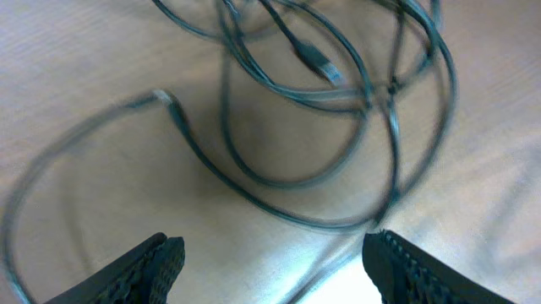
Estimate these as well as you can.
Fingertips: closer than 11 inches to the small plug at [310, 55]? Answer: Yes
